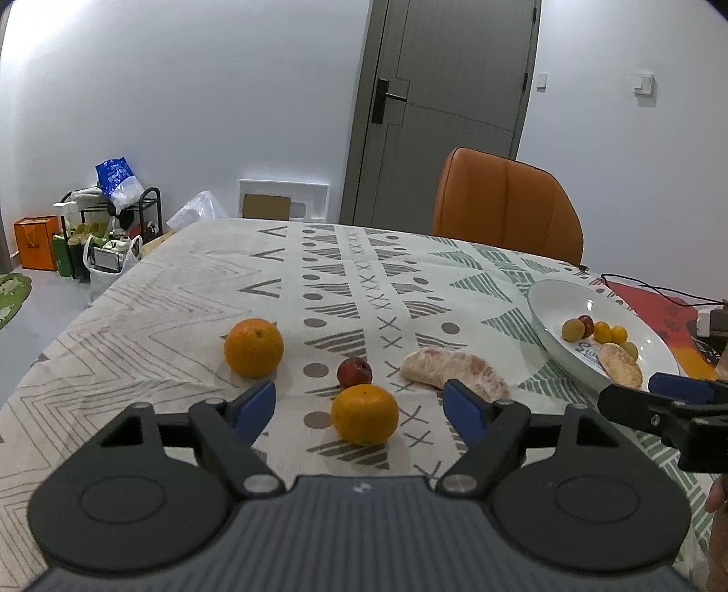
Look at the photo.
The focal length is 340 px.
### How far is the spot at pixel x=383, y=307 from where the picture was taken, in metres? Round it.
0.31 metres

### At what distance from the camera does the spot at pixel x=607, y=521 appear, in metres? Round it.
0.04 metres

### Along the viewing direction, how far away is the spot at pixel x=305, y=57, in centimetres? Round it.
128 centimetres

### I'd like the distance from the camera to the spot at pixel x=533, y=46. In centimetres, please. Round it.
124 centimetres

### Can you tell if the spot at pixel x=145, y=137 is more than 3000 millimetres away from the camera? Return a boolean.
false

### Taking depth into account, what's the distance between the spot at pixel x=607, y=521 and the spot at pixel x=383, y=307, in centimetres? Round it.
28 centimetres

